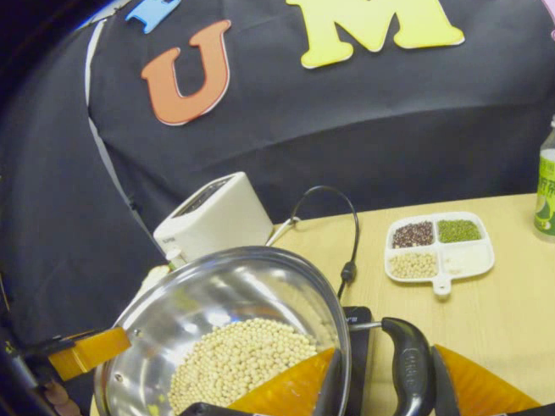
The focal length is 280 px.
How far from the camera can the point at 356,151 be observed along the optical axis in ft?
1.930

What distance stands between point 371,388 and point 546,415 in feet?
0.777

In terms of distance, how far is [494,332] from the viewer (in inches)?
7.61

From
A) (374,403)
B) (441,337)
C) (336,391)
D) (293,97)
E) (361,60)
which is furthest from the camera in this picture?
(293,97)

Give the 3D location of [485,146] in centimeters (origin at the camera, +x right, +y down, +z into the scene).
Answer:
(43.1, -17.4, 45.8)

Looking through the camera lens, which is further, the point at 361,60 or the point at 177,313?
the point at 361,60

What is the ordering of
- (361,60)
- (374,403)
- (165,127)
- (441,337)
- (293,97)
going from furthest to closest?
(165,127) > (293,97) > (361,60) > (441,337) > (374,403)

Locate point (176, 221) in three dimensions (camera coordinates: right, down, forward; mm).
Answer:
(-172, 19, 435)

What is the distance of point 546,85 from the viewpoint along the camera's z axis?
0.316m

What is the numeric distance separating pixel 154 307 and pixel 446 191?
62.3cm

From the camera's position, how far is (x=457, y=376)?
0.236ft

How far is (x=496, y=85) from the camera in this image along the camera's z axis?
384mm

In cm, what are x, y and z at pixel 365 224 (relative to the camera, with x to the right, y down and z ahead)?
(16.5, 3.5, 49.3)

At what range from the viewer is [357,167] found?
0.605 m

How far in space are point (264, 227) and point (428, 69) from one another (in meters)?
0.512

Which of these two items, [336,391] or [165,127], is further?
[165,127]

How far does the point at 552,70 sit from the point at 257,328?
2.479ft

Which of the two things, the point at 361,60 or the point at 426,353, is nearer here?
the point at 426,353

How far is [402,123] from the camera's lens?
51.8 cm

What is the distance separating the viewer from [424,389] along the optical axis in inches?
3.01

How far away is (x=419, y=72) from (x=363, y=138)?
0.211 meters

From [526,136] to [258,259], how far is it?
0.615 metres

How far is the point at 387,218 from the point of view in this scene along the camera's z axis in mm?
485
